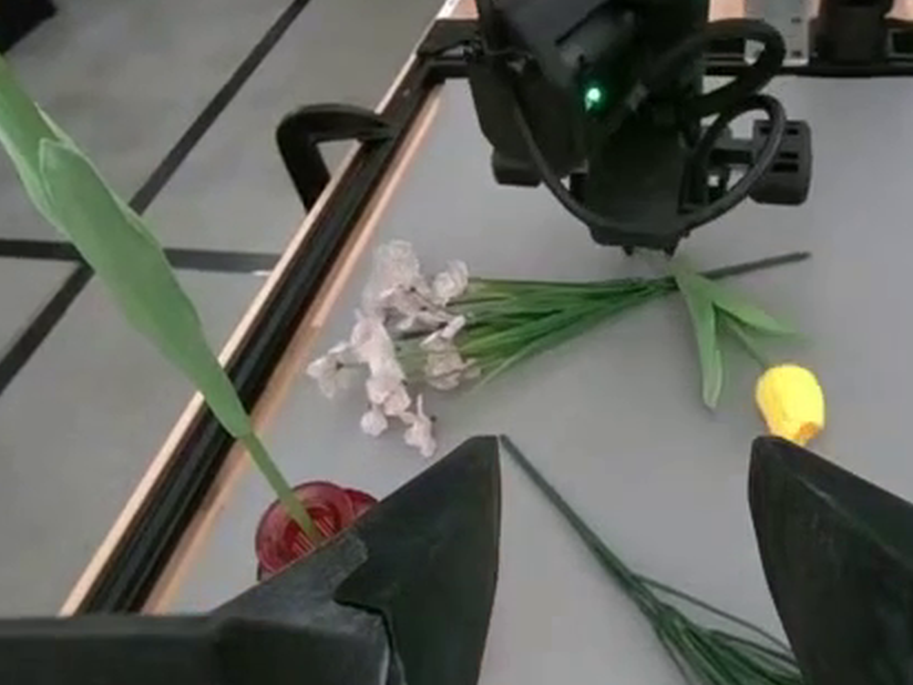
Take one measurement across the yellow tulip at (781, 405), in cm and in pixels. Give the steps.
Real size: about 3.3 cm
Edges: (758, 405), (823, 405)
Size in the image = 823 - 758 = 65 px
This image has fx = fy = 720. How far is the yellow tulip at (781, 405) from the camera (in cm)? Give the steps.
Depth = focal length * real size / size in the image = 720 * 3.3 / 65 = 36.6 cm
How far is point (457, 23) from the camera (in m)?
0.69
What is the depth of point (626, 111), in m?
0.32
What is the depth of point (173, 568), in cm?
38.2
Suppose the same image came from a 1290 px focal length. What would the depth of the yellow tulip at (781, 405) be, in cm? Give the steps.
Depth = focal length * real size / size in the image = 1290 * 3.3 / 65 = 65.5 cm
